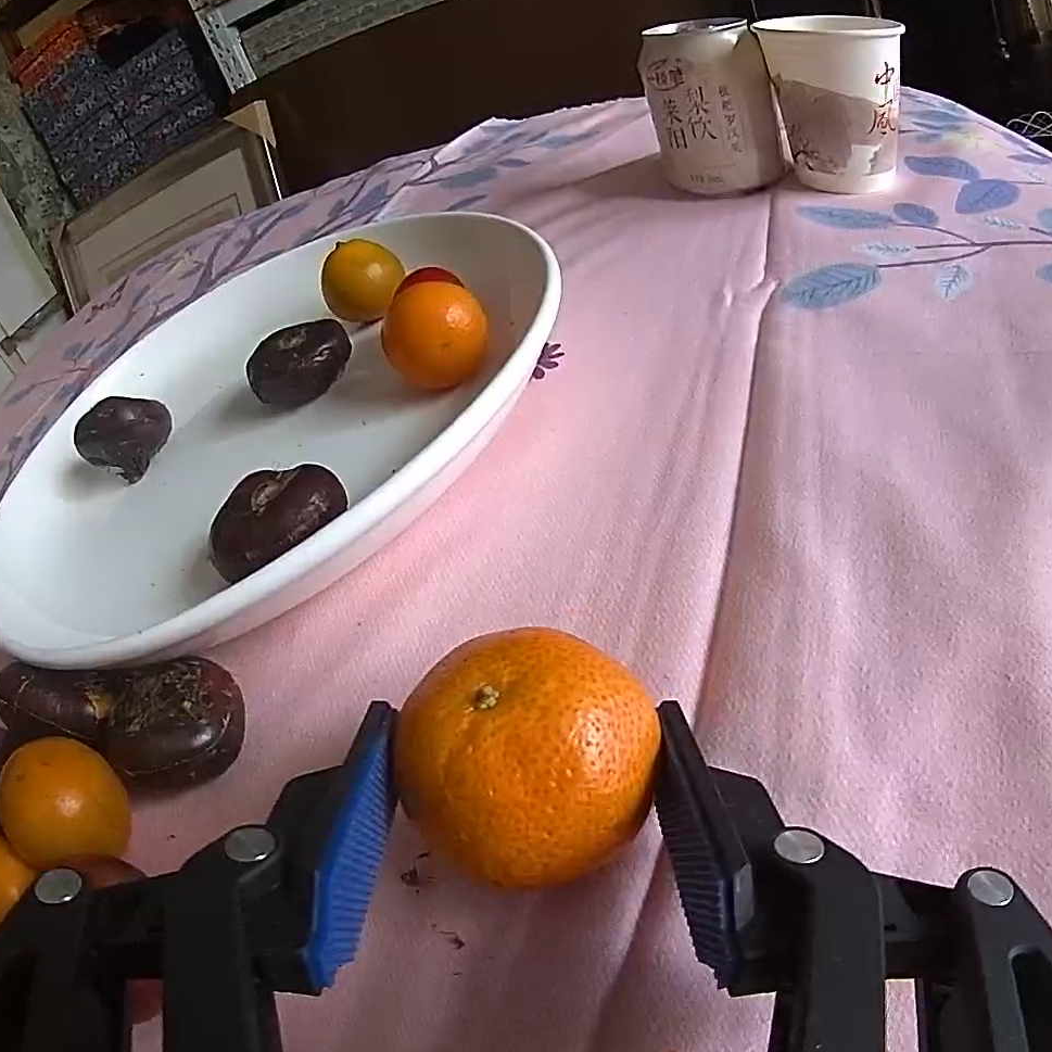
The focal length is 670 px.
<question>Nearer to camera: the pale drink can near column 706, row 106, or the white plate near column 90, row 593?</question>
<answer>The white plate.</answer>
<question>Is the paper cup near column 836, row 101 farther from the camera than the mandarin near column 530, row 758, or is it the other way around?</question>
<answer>The paper cup.</answer>
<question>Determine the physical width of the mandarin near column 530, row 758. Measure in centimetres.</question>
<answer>About 4.3 centimetres.</answer>
